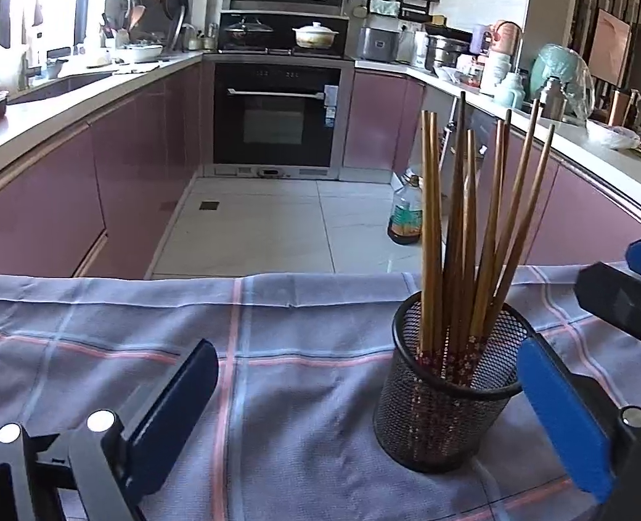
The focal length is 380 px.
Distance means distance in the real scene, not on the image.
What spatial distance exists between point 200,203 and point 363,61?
1.22 metres

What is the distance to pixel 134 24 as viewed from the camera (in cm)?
162.3

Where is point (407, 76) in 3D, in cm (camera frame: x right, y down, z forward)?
(49.5, -108.8, 202.3)

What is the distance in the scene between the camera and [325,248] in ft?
5.76

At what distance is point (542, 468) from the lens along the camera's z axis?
0.691ft

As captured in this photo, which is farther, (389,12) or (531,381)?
(389,12)

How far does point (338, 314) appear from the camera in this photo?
0.34 metres

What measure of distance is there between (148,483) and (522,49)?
190.1 cm

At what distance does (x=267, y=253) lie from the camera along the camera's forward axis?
167.8 cm

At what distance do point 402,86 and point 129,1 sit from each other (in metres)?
1.72

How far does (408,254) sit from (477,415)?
161.1cm

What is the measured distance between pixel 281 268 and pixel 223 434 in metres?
1.38

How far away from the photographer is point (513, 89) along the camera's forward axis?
1250mm

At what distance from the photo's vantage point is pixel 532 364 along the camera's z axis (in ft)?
0.32

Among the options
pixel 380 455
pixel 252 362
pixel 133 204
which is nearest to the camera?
pixel 380 455

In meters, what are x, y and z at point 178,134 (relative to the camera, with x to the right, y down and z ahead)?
(-0.714, -0.603, 1.707)

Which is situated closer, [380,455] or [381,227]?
[380,455]

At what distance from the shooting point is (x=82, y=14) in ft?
4.67

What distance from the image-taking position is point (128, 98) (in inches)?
40.25

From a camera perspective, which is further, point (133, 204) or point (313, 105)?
point (313, 105)

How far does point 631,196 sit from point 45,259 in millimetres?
1229

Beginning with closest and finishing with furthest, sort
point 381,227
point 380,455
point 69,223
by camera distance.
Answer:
1. point 380,455
2. point 69,223
3. point 381,227

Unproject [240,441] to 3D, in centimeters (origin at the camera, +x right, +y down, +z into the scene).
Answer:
(-5.6, 12.1, 22.9)
